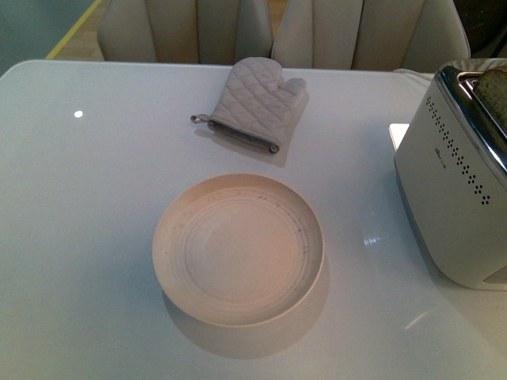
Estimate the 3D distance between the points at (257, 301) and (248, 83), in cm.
44.2
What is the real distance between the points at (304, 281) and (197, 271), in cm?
14.1
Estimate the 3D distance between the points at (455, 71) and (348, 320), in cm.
33.8
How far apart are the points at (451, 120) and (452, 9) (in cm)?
61.6
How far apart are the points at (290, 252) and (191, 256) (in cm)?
13.7
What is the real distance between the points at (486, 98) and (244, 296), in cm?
36.5
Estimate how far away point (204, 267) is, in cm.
41.7
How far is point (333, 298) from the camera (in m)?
0.405
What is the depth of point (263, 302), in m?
0.385
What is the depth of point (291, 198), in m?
0.476
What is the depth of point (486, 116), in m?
0.339
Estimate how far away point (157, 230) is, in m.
0.429
